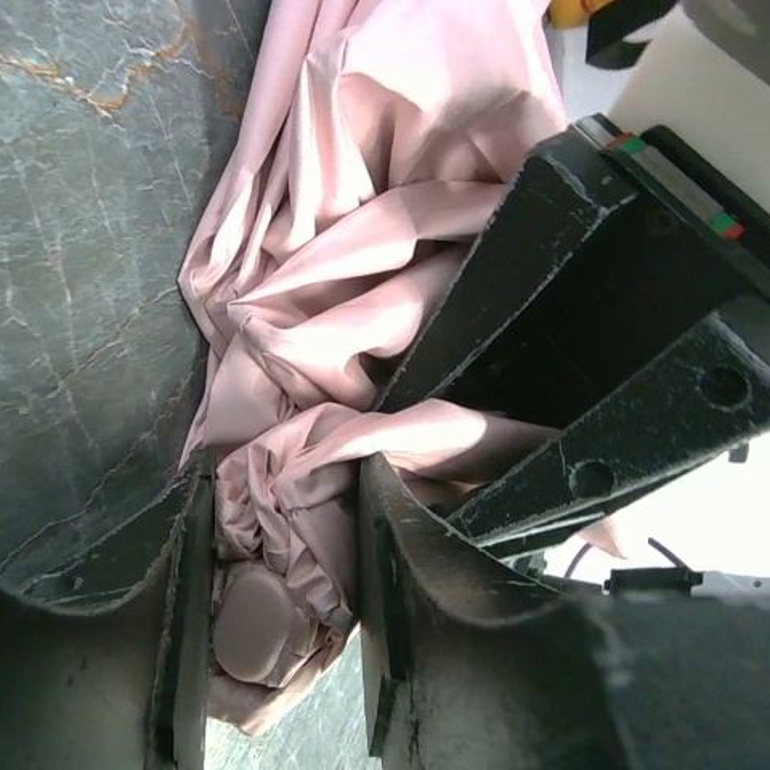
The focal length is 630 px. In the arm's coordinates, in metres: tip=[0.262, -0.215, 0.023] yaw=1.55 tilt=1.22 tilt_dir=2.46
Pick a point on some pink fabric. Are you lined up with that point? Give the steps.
Pink fabric: pixel (393, 116)
Spot straight below the gripper: (289, 469)
Offset right in the picture ~ 0.017 m
Offset up in the picture ~ 0.085 m
Picture right, in the arm's axes = (cos(yaw), sin(yaw)) = (cos(1.55), sin(1.55)) = (0.021, 1.000)
Picture up, in the arm's axes = (-sin(yaw), cos(yaw)) = (-1.000, 0.021)
Move = offset right * picture right + offset up * picture up = 0.017 * (0.021, 1.000) + 0.085 * (-1.000, 0.021) = (-0.085, 0.019) m
New position = tip + move = (0.262, -0.215) + (-0.085, 0.019) = (0.177, -0.196) m
Length of the move = sqrt((-0.085)**2 + 0.019**2) = 0.087 m
Lined up (within 0.02 m)? 0.087 >= 0.02, so no
